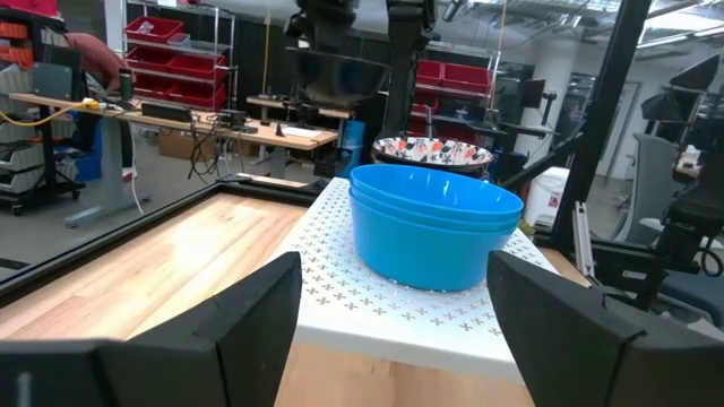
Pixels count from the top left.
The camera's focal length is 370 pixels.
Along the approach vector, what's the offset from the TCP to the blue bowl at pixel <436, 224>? 9.6 cm
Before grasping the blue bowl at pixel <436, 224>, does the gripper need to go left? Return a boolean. false
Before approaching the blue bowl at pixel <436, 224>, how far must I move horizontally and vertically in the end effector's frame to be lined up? right 3.0 cm / down 2.5 cm
